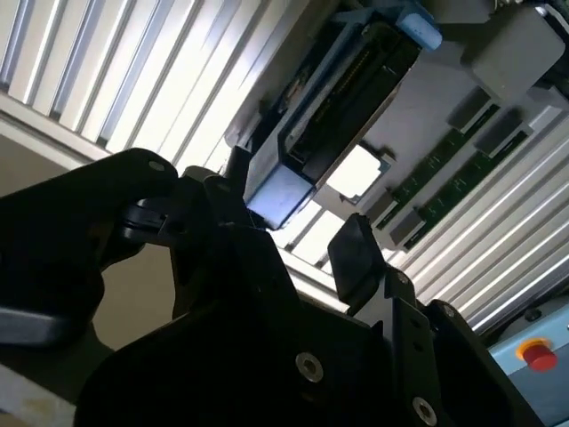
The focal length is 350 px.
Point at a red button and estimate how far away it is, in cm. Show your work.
Position in the image: (540, 358)
Opposite edges: (529, 365), (550, 350)
Size in the image = √((550 − 529)² + (365 − 350)²) = 26 px
Actual size ≈ 2.9 cm
Depth = focal length × actual size / size in the image = 350 × 2.9 / 26 = 39.0 cm
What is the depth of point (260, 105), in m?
0.285
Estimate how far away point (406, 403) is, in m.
0.064
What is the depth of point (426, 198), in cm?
32.9
